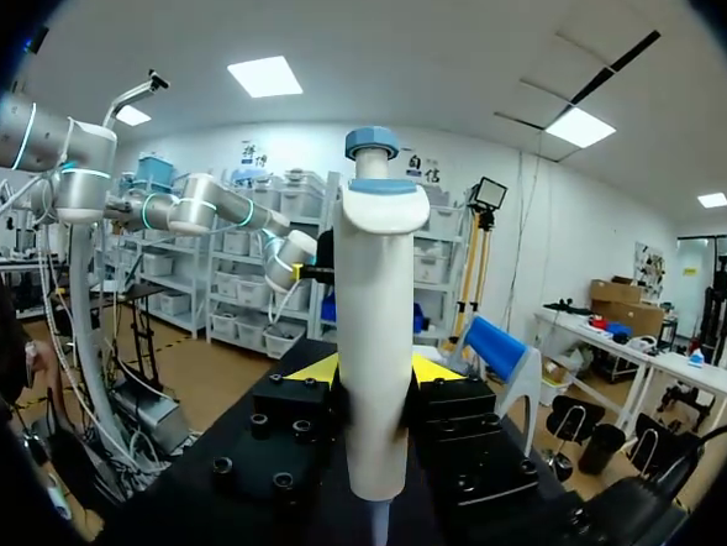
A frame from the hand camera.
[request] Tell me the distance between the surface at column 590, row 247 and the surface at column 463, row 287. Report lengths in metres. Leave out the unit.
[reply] 2.20
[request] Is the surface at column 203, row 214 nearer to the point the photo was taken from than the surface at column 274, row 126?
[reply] Yes
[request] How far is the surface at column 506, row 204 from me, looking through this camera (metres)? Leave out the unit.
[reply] 2.51
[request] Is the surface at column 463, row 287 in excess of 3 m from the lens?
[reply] No
